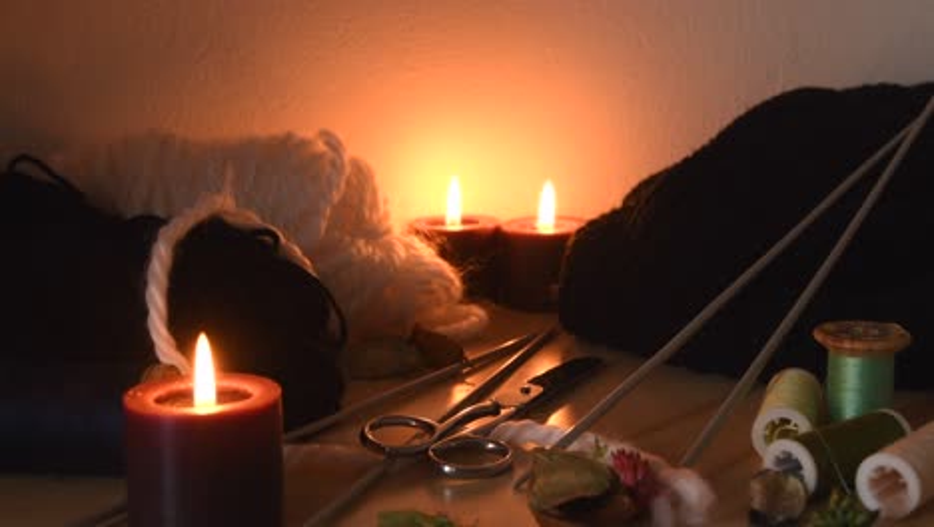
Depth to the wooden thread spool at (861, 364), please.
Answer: Around 75.0 centimetres.
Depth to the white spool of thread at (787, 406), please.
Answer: Around 73.8 centimetres.
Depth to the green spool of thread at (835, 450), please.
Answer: Around 70.2 centimetres.
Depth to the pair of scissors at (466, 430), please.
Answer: Around 75.8 centimetres.
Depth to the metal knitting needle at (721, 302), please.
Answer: Around 78.8 centimetres.
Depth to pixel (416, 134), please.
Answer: Around 102.5 centimetres.
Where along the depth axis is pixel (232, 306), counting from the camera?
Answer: Around 77.8 centimetres.
